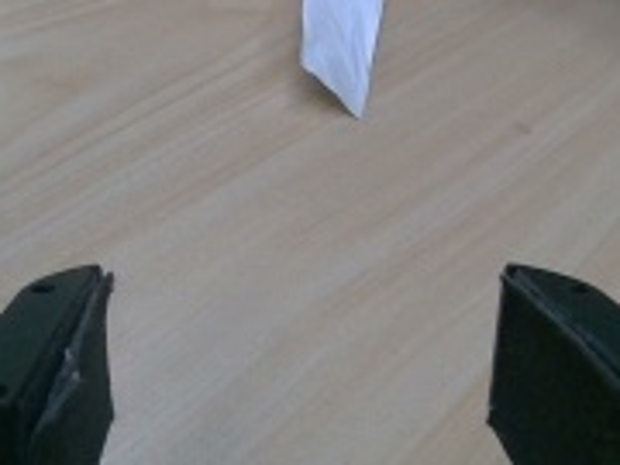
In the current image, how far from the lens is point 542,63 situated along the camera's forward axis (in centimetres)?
29.3

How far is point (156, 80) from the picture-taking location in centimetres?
22.0

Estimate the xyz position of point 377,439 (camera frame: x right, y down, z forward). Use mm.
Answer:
(15, 47, 168)

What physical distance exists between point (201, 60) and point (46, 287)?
0.15m

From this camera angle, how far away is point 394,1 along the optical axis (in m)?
0.29

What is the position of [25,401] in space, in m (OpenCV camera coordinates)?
(-0.027, 0.016, 0.067)

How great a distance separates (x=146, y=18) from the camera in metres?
0.24

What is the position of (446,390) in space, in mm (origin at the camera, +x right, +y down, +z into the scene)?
(32, 38, 183)

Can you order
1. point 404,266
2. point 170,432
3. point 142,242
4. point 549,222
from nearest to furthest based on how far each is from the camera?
point 170,432 → point 142,242 → point 404,266 → point 549,222

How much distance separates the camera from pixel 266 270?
0.19 m

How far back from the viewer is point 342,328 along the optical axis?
0.604 feet

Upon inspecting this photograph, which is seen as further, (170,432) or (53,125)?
(53,125)

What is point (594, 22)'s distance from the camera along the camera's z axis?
1.068 ft

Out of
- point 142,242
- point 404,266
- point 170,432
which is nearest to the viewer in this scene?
point 170,432

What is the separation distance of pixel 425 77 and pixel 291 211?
87 mm

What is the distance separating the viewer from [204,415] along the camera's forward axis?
6.23 inches

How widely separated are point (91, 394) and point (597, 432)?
5.8cm

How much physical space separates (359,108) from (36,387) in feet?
0.59

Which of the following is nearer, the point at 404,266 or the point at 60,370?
the point at 60,370

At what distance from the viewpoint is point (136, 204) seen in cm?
18.8

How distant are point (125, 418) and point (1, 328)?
3.05 inches

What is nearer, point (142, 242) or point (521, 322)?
point (521, 322)

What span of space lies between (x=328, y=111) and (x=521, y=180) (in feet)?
0.21
